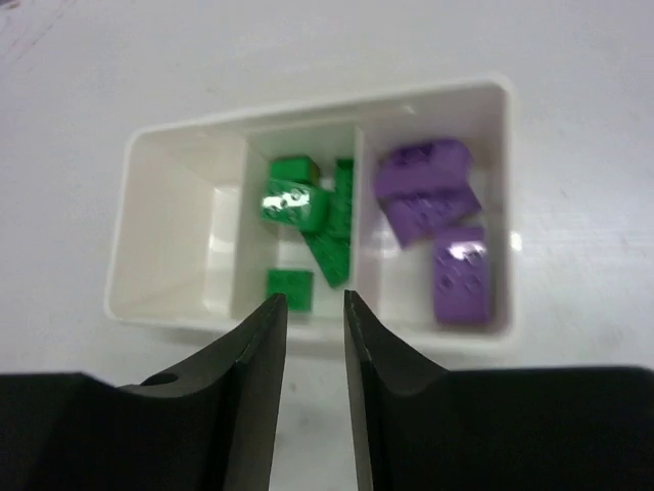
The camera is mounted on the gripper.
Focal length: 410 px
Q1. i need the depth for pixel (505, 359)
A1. 0.266 m

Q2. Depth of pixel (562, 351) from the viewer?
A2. 0.255 m

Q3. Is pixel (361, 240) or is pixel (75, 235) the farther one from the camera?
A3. pixel (75, 235)

